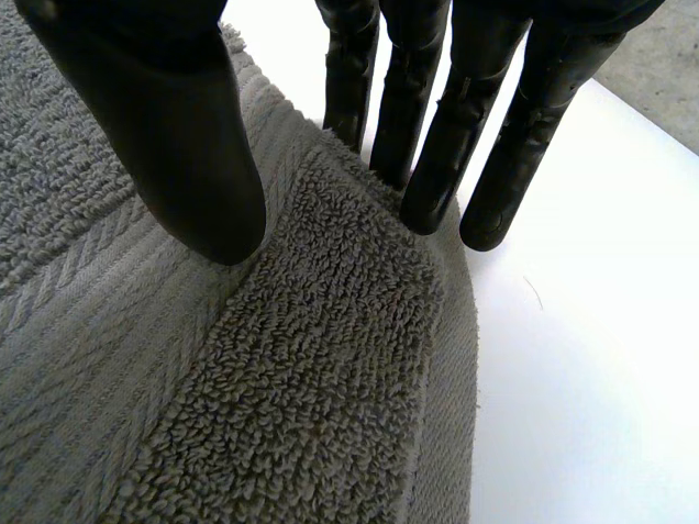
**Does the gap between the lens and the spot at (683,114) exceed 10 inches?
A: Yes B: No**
A

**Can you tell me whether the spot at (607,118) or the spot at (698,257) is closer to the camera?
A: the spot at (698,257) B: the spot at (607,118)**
A

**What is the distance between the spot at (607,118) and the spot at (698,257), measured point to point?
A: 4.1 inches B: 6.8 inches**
B

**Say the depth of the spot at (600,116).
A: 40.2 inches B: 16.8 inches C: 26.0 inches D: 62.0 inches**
B

